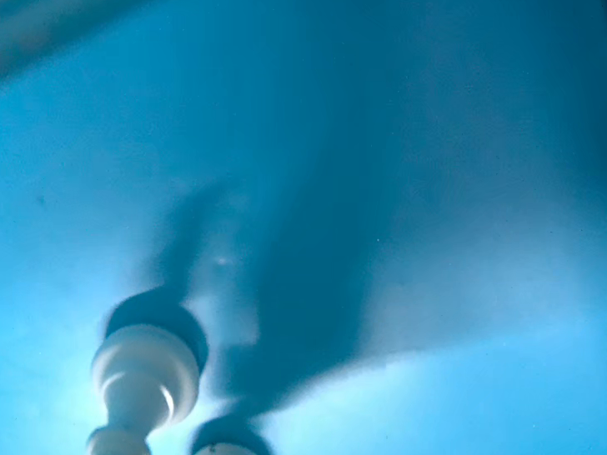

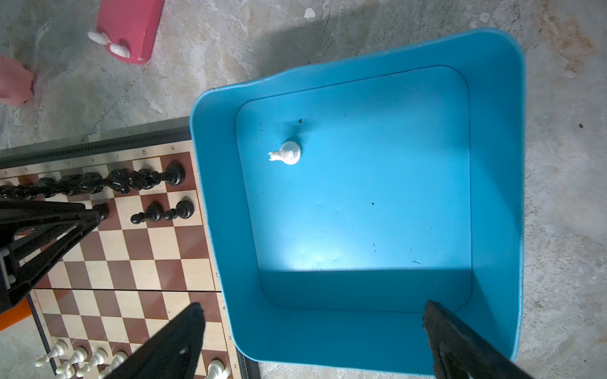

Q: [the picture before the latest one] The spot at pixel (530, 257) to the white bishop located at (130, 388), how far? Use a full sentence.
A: In the real scene, the spot at pixel (530, 257) and the white bishop located at (130, 388) are separated by 66 mm, point to point.
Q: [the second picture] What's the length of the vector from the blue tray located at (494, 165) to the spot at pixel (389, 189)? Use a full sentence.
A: The spot at pixel (389, 189) lies at a distance from the blue tray located at (494, 165) of about 67 mm.
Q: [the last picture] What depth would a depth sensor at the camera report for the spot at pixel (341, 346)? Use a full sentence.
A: The spot at pixel (341, 346) appears at a camera distance of 167 mm.
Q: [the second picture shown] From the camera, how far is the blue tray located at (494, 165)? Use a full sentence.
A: In camera coordinates, the blue tray located at (494, 165) has a depth of 130 mm.
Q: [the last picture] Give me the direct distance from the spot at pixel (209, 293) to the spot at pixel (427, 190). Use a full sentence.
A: As the crow flies, the spot at pixel (209, 293) to the spot at pixel (427, 190) is 215 mm.
